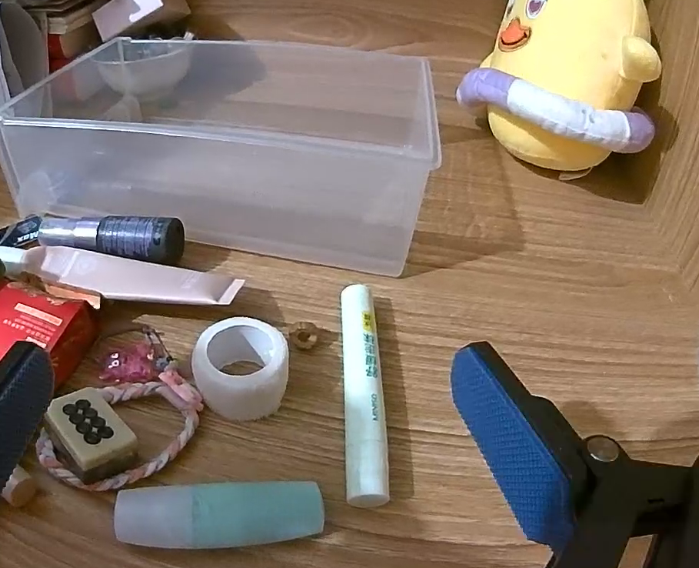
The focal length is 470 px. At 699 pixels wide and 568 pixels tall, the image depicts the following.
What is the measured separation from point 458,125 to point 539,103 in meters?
0.14

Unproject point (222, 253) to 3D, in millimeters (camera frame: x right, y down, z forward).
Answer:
(-71, -17, 259)

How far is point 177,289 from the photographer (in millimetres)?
207

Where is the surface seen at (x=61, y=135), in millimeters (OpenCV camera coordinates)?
(-155, -79, 214)

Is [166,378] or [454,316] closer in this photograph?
[166,378]

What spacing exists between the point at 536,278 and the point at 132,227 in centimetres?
23.0

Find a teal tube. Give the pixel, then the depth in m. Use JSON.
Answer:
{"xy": [221, 514], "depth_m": 0.143}

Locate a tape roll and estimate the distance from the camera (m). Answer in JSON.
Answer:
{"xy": [241, 378], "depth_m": 0.173}

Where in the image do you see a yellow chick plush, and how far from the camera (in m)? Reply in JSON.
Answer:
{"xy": [574, 66], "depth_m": 0.271}

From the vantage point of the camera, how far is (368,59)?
1.047 ft

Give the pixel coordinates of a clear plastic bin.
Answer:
(228, 158)

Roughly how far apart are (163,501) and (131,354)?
0.08 metres

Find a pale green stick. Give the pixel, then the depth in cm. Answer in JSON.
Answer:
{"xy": [364, 397], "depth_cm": 18.5}

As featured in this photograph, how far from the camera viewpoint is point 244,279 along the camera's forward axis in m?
0.25

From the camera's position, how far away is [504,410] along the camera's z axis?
0.09 meters

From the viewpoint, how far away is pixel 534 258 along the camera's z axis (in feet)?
0.92

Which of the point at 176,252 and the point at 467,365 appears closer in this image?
the point at 467,365

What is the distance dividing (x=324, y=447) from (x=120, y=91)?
1.086ft

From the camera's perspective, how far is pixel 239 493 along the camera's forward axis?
5.96 inches

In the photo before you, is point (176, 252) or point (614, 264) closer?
point (176, 252)

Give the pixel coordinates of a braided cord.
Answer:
(193, 435)

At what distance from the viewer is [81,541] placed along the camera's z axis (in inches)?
5.34

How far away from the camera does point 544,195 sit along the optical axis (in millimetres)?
334
